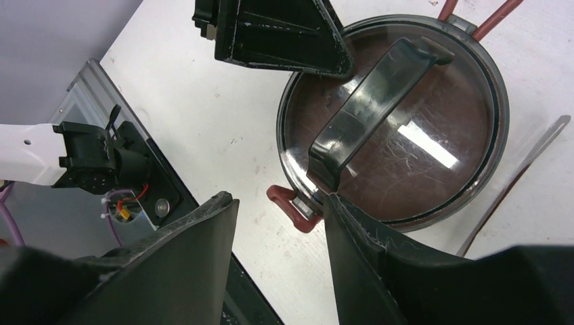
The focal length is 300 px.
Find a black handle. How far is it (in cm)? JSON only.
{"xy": [409, 59], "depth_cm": 15.3}
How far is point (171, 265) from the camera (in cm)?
6.8
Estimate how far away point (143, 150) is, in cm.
50.6
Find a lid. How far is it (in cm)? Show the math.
Location: (417, 128)
Edge pixels: (285, 93), (503, 142)
Apparent size = √((503 - 285)² + (142 - 93)²) = 223 px
True size ≈ 13.8 cm
Distance from the camera = focal length × true size / apparent size = 300 × 13.8 / 223 = 18.6 cm
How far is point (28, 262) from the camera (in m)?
0.03
